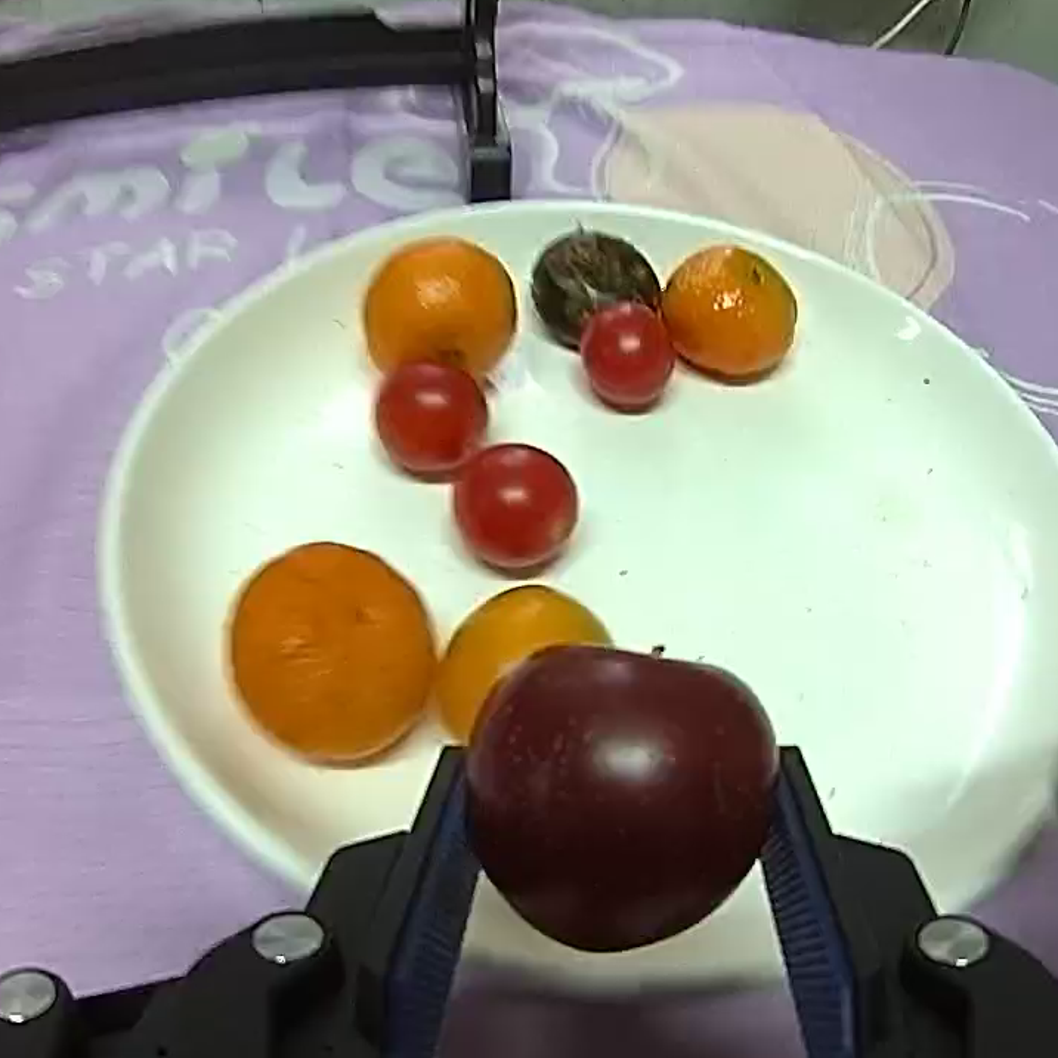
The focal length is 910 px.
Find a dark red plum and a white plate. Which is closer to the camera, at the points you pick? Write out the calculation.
Dark red plum: pixel (621, 794), depth ≈ 9.4 cm
White plate: pixel (913, 547), depth ≈ 24.7 cm
Compare the depths: 9.4 < 24.7
Answer: dark red plum
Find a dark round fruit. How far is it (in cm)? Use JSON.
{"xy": [596, 284], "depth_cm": 27.3}
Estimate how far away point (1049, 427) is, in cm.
28.8
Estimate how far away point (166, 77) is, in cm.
32.8
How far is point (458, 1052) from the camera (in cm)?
15.2
